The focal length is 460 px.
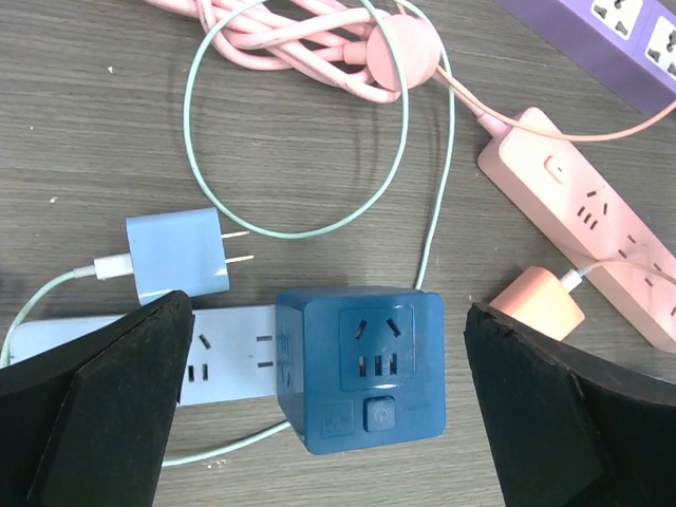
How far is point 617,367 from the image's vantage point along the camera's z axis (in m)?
0.09

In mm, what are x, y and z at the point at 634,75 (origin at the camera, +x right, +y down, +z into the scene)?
(201, -121, 306)

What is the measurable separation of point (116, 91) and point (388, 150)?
15.2cm

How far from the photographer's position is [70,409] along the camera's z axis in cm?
8.0

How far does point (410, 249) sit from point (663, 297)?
174 millimetres

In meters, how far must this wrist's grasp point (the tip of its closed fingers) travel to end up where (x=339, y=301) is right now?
0.02

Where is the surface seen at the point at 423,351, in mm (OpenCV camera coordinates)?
(34, 39, 182)

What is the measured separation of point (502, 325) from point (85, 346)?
100mm

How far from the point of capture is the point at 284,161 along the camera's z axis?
25.8 centimetres

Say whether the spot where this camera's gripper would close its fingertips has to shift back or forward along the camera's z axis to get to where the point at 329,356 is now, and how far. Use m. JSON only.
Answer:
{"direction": "forward", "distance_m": 0.021}

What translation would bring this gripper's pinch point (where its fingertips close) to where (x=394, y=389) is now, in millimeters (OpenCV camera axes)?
(25, 34, 28)

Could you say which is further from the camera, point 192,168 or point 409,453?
point 409,453

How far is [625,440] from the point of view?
6.8 centimetres

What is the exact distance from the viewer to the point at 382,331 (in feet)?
0.58

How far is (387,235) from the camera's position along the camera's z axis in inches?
10.75

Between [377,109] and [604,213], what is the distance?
15.7 centimetres

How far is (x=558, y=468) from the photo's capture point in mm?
89

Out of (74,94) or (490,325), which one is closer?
(490,325)

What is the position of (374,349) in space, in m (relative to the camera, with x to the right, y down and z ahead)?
(0.014, 0.037, 0.175)

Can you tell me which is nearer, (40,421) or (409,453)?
(40,421)

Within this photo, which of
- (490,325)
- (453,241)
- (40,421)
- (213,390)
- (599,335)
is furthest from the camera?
(599,335)

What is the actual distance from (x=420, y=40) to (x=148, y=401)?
20.4 centimetres

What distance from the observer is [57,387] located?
7.7cm

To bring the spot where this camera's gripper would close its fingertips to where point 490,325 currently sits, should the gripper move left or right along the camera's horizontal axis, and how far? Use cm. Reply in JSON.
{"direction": "right", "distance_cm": 4.5}

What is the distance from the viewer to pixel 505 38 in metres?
0.30

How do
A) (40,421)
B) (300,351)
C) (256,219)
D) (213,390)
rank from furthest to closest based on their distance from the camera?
1. (256,219)
2. (213,390)
3. (300,351)
4. (40,421)

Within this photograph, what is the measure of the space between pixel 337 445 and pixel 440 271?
0.467 feet
